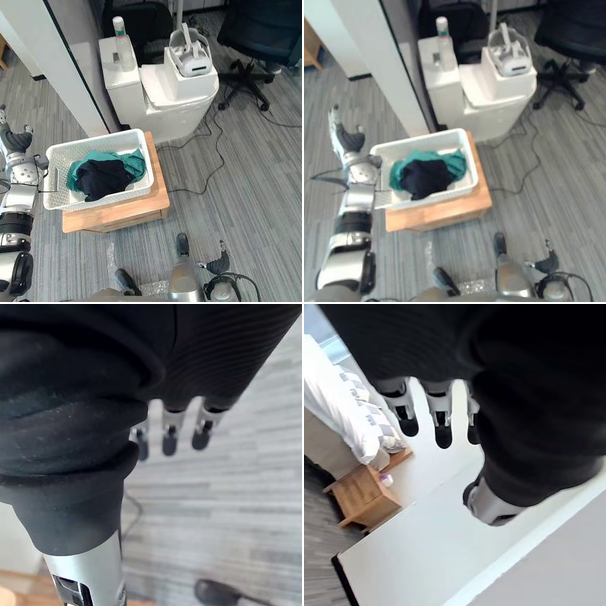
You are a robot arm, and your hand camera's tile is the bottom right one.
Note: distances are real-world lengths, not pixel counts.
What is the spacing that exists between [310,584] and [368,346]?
1450 mm

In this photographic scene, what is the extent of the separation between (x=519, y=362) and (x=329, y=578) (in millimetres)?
1599

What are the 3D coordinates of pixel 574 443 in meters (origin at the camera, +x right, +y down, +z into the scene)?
(0.034, -0.003, 0.058)

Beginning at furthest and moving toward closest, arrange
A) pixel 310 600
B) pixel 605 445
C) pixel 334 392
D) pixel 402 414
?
pixel 334 392 > pixel 310 600 > pixel 402 414 > pixel 605 445

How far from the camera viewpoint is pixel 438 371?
0.07 meters

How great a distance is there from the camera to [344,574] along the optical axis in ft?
4.22

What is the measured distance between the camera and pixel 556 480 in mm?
63

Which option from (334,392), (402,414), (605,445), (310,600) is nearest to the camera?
(605,445)

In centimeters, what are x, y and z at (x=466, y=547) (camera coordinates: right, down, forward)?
(6.5, 52.9, 118.8)

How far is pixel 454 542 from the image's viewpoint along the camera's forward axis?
3.974 feet

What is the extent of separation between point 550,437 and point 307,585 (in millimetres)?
1457

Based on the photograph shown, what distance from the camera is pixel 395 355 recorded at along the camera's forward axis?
0.07m

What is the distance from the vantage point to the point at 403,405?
0.17 m

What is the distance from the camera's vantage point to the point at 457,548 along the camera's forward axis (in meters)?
1.19

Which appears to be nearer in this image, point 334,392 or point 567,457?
point 567,457

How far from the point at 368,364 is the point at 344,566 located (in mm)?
1501

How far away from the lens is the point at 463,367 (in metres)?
0.06

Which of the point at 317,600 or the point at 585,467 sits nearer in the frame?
the point at 585,467

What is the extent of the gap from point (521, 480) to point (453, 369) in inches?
1.59

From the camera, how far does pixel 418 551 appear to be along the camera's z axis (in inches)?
48.12

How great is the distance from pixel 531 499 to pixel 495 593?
170mm

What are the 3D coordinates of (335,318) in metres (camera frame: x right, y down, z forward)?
(-0.031, -0.035, 0.059)
